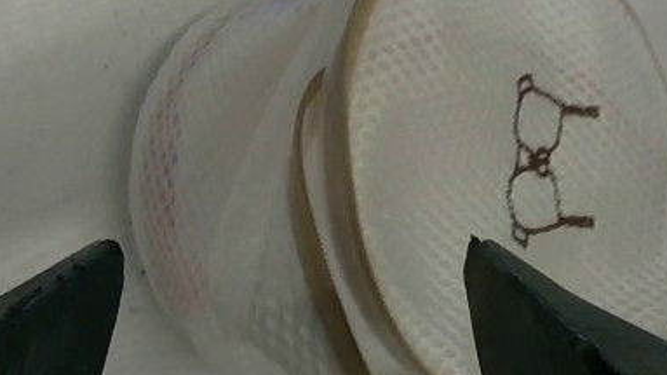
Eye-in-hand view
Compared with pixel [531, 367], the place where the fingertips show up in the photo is higher.
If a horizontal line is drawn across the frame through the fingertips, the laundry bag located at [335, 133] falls above it.
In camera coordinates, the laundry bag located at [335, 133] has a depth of 18.3 centimeters.
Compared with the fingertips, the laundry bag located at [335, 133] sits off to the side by 0.7 centimeters to the right.
